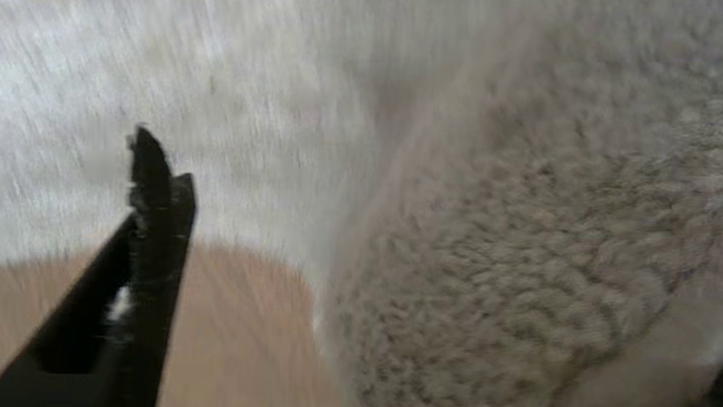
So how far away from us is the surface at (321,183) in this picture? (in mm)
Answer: 393
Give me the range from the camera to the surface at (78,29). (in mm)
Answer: 312
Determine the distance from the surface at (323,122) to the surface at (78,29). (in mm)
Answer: 144
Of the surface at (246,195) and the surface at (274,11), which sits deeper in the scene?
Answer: surface at (246,195)
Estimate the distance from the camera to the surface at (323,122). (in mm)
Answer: 360
